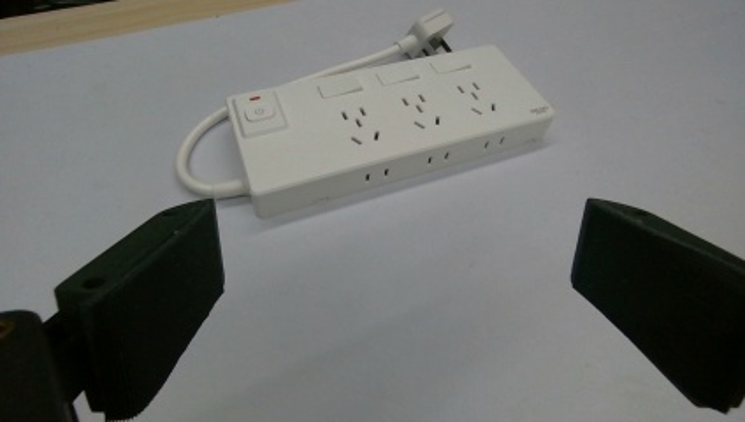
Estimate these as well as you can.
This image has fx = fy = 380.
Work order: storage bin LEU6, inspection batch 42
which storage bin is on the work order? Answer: The storage bin is LEU6.
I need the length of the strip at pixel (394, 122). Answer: close to 251 mm
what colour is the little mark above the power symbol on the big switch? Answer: Red
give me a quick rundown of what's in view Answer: A white power strip with its cord and plug lies on a pale, flat surface. Two dark gripper jaws come in from the lower left and right, with nothing between them. A light wood-coloured edge shows at the top left.
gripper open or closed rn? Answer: The gripper is open, with a wide gap between its two jaws.
